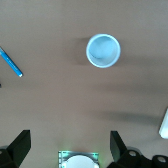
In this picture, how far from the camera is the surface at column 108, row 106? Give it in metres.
0.551 m

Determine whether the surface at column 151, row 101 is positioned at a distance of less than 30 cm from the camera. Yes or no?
no

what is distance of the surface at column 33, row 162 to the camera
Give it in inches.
27.1 in

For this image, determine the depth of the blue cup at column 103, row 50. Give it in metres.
0.459 m

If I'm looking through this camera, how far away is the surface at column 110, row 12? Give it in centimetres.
41.7 cm

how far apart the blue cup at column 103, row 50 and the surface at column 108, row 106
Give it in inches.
8.9 in

